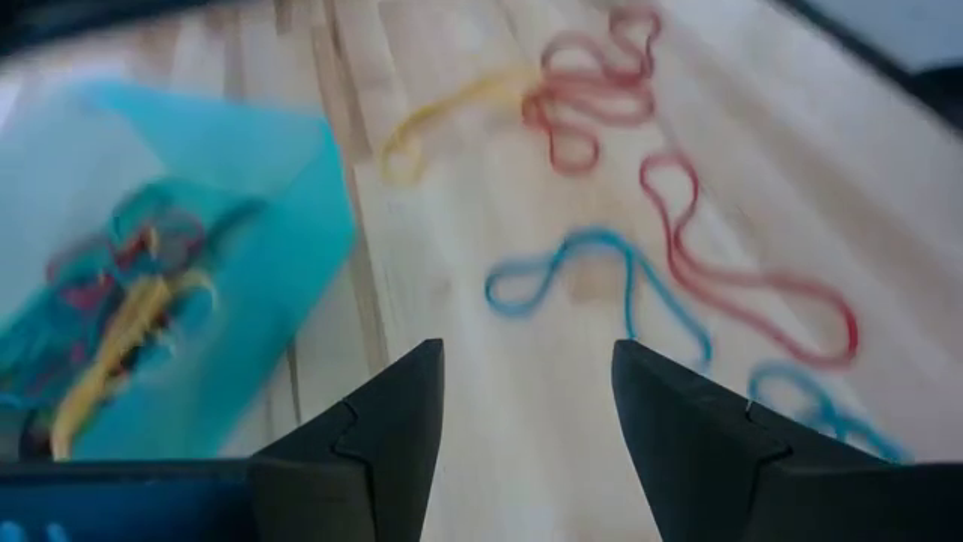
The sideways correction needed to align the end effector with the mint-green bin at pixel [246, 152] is 14.4 centimeters left.
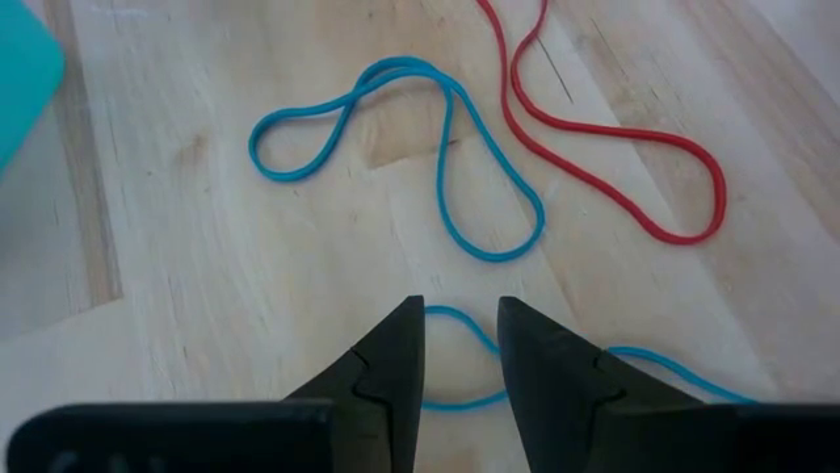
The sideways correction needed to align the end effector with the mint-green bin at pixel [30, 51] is 14.5 centimeters left.
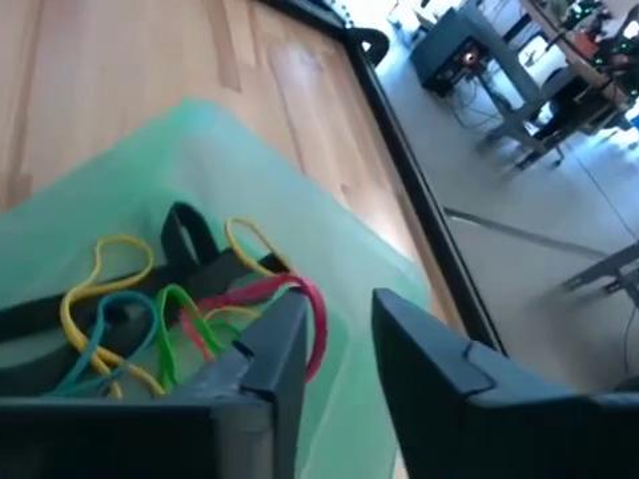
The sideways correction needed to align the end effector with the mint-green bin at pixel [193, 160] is 9.4 centimeters left.
